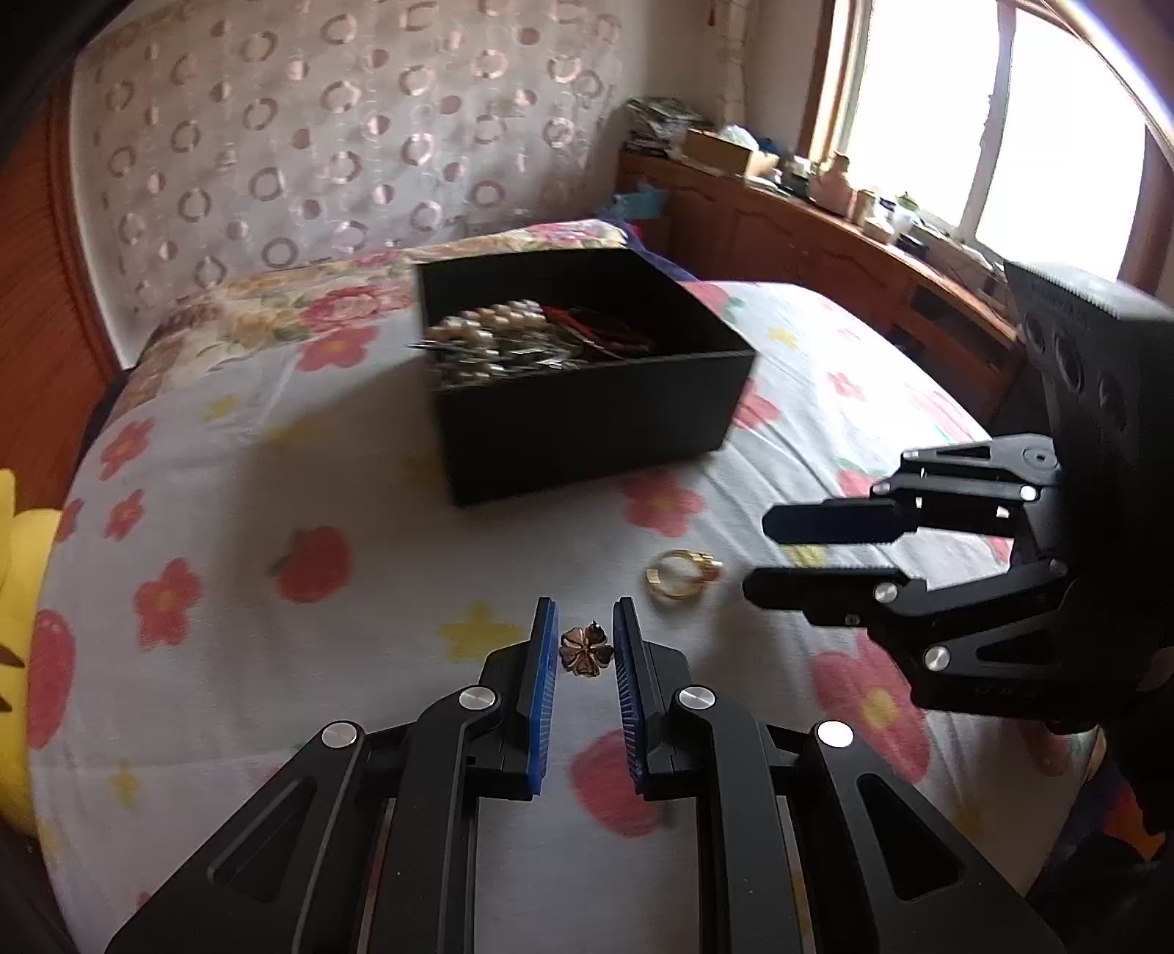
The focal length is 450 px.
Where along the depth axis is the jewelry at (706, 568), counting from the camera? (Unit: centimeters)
Around 15.8 centimeters.

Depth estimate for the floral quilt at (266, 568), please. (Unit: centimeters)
Around 14.5 centimeters.

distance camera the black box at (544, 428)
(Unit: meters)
Maybe 0.158 meters.

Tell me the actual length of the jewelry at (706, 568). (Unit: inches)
close to 1.1 inches

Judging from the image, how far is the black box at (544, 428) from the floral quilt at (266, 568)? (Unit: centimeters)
Around 12.4 centimeters.

